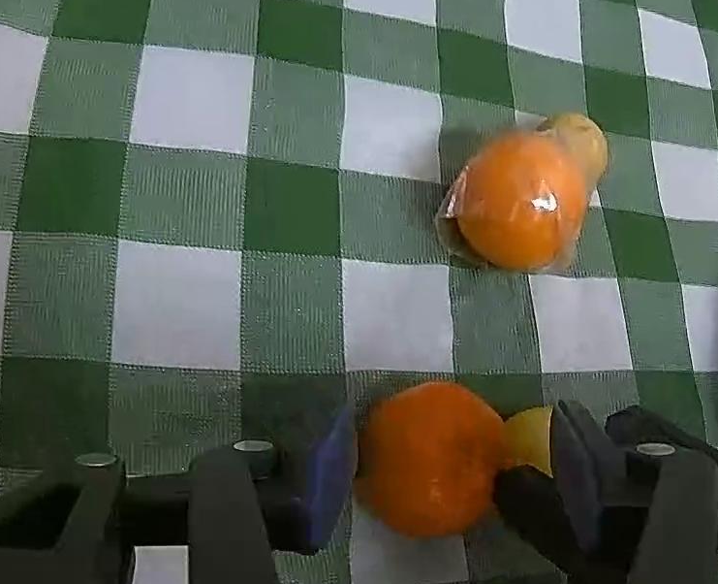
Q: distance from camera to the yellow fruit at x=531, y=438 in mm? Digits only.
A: 169
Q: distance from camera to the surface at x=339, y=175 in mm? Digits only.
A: 208
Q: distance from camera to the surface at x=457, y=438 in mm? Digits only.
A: 165
